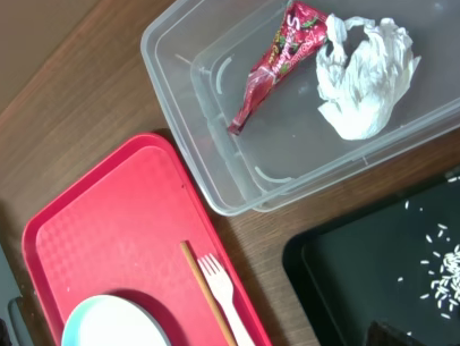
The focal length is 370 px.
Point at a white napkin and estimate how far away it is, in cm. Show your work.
Location: (361, 89)
Edges: (363, 138), (370, 21)
Span in the image = sqrt((370 - 363)^2 + (138 - 21)^2) = 117 px
Physical span: about 10.2 cm
Depth = focal length * physical span / span in the image = 370 * 10.2 / 117 = 32.3 cm
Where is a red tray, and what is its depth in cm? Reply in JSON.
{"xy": [104, 236], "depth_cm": 48.6}
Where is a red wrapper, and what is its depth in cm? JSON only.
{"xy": [300, 34], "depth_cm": 34.1}
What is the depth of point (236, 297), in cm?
39.0
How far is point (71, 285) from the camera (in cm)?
51.8
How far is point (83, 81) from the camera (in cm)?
50.2
